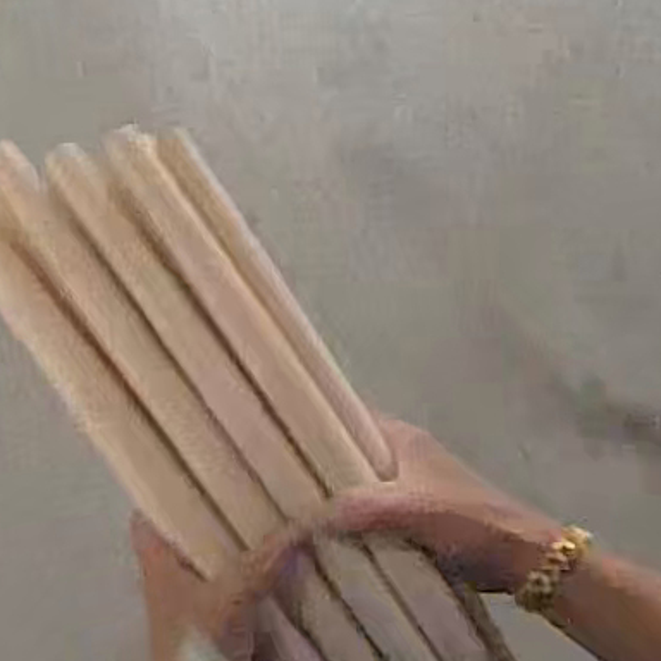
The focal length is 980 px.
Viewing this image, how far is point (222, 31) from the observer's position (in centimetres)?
185.4

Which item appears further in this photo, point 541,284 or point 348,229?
point 348,229

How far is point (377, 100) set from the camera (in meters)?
1.781

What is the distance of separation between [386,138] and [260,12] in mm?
341

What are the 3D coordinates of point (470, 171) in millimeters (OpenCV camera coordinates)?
(246, -278, 1734)

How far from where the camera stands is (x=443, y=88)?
1.749 metres

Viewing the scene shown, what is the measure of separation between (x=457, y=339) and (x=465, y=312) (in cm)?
5.3

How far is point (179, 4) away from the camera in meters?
1.884

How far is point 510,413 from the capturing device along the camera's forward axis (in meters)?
1.704

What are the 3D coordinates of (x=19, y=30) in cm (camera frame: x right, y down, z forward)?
(-56.6, -54.7, 184.7)

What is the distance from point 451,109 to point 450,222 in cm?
19.7

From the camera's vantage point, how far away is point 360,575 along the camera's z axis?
50.1 centimetres

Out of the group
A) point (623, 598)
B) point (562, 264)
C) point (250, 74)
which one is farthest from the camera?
point (250, 74)

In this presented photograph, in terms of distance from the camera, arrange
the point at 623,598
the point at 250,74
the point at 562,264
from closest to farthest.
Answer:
the point at 623,598
the point at 562,264
the point at 250,74

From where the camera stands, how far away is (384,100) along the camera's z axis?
5.837 ft

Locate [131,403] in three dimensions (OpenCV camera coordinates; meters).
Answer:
(-0.103, 0.038, 0.514)

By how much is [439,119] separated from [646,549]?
81.3cm

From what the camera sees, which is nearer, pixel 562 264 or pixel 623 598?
pixel 623 598

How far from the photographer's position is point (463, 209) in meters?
1.742

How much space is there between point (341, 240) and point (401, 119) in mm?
245

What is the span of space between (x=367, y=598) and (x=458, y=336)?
1288mm

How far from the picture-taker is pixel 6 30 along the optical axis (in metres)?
1.844
